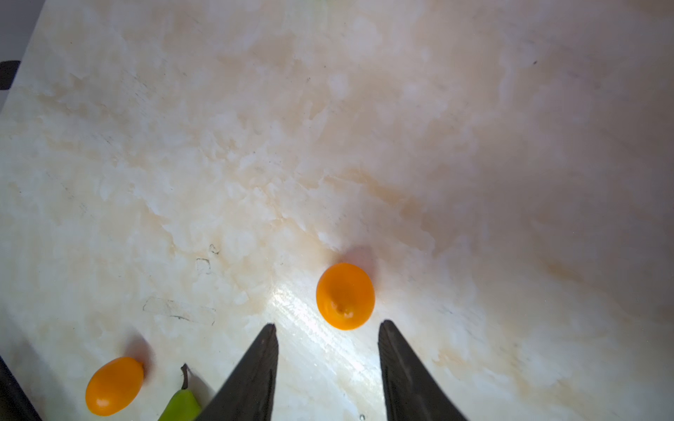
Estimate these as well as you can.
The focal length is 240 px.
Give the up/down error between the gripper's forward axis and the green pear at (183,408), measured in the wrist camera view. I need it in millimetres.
108 mm down.
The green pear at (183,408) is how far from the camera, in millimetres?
164 mm.
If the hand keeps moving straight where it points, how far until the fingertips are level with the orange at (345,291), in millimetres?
28 mm.
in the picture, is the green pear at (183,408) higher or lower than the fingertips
Lower.
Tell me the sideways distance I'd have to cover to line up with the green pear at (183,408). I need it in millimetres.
99 mm left.
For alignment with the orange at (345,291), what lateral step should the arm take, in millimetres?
10 mm right.
